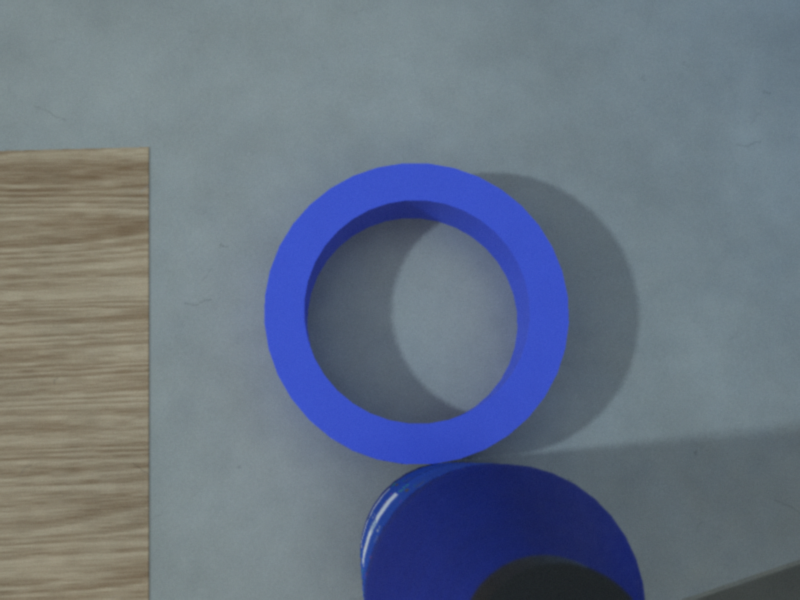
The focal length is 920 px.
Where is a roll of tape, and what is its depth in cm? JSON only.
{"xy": [472, 218], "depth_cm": 31.7}
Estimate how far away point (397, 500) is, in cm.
23.4
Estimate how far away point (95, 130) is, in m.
0.337
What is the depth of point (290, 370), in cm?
30.2
